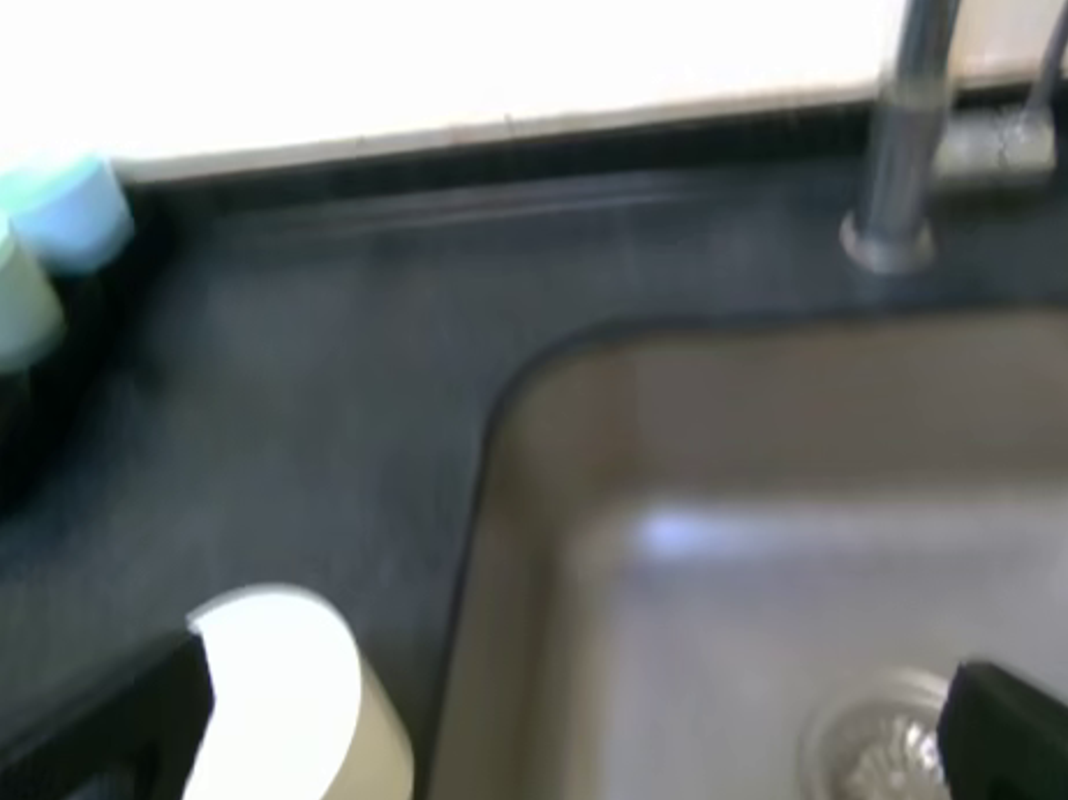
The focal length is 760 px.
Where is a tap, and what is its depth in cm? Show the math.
Pixel: (935, 149)
Edges: (876, 105), (1054, 155)
Apparent span = sqrt((1054 - 876)**2 + (155 - 105)**2) = 185 px
True span ~ 9.0 cm
Distance from the camera = focal length * true span / apparent span = 760 * 9.0 / 185 = 37.0 cm
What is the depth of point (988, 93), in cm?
43.6
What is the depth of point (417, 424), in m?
0.392
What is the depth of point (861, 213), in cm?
41.2
